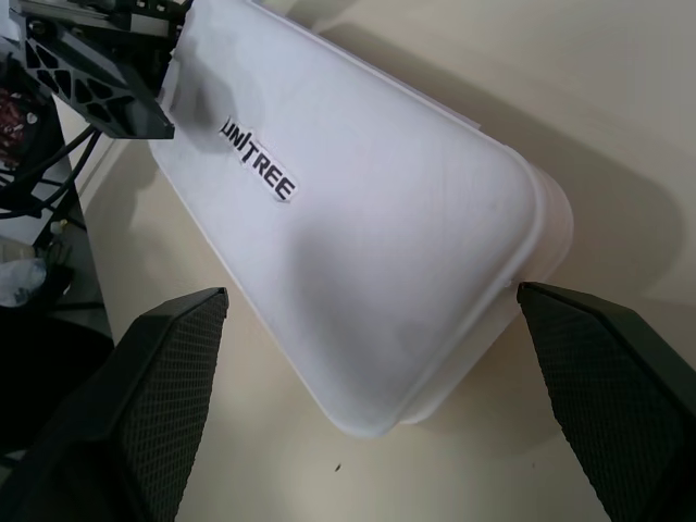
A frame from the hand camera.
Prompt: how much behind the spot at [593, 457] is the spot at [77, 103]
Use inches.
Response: 3.7 in

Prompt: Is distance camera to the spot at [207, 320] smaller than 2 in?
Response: nope

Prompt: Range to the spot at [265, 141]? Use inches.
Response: 5.7 in

